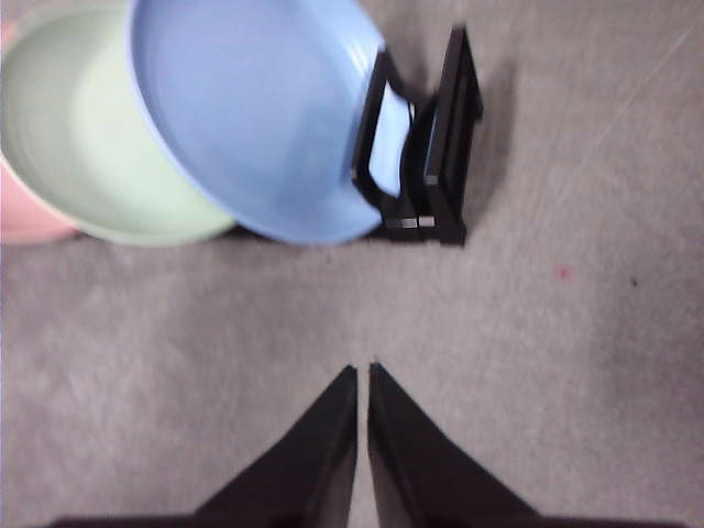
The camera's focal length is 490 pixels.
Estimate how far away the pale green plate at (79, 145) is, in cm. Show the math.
Real span ~ 17.4 cm
Edges: (34, 24), (147, 244)
Apparent span = sqrt((147 - 34)**2 + (244 - 24)**2) = 247 px
Depth = focal length * real span / apparent span = 490 * 17.4 / 247 = 34.5 cm
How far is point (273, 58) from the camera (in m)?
0.329
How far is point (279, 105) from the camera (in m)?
0.327
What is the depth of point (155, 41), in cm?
27.2
